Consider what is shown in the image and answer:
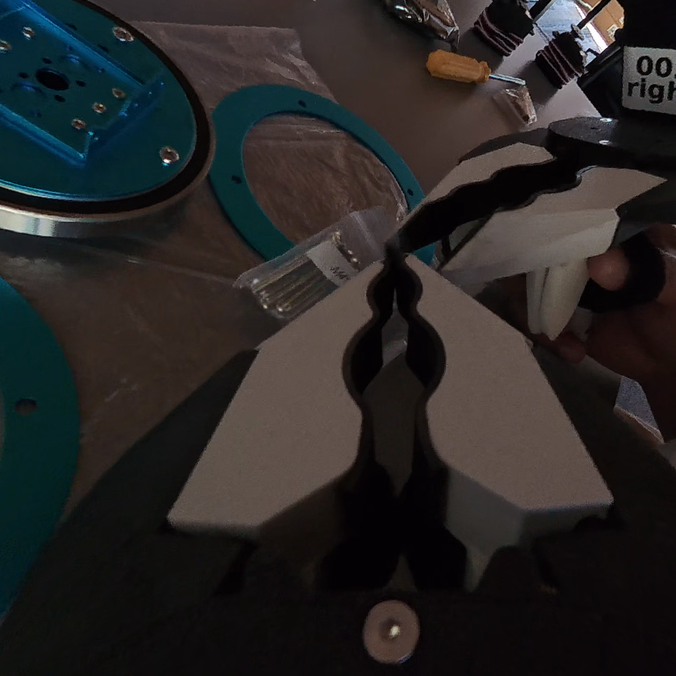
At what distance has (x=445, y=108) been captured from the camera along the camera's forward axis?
1.033 ft

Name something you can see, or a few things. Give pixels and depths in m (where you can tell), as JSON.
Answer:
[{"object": "small teal ring", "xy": [278, 102]}, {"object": "yellow-handled screwdriver", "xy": [448, 62], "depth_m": 0.317}, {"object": "bracket", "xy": [133, 132], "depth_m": 0.156}]

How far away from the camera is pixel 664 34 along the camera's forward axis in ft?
0.556

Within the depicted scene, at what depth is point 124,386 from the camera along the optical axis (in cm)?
14.6

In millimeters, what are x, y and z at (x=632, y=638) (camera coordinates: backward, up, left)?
(-48, -31, -32)

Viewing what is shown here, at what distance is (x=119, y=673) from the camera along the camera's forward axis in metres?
0.053

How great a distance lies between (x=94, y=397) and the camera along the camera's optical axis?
5.56 inches

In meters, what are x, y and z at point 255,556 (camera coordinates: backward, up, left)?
(-0.065, -0.027, 0.009)

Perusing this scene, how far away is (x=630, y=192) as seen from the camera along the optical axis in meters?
0.147

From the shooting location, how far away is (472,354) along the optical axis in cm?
9.2

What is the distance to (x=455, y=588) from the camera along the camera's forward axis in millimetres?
165
